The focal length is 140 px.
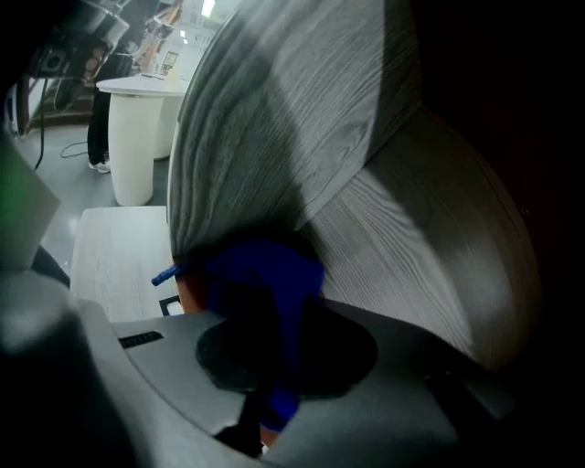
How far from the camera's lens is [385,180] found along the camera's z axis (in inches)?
4.06

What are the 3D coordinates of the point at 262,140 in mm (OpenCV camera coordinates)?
(-13, -42, 57)

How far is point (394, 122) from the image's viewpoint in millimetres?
77

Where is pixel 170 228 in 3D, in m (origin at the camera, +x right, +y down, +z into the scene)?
(-0.075, -0.002, 0.070)

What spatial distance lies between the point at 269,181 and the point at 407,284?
0.459ft

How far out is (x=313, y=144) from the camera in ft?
0.23

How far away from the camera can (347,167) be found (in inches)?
4.15

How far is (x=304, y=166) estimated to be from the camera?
0.08 m

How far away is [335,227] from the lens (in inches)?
5.52

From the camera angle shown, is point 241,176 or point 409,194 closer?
point 241,176

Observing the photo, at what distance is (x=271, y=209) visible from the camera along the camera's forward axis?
107 millimetres

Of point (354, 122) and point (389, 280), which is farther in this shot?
point (389, 280)

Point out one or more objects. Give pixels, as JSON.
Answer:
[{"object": "blue cloth", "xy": [265, 274]}]

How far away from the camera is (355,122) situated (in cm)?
6.7

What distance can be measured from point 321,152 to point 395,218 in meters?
0.08

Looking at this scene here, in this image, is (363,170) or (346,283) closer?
(363,170)

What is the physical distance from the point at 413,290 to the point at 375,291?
0.04 metres

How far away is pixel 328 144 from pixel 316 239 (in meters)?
0.10
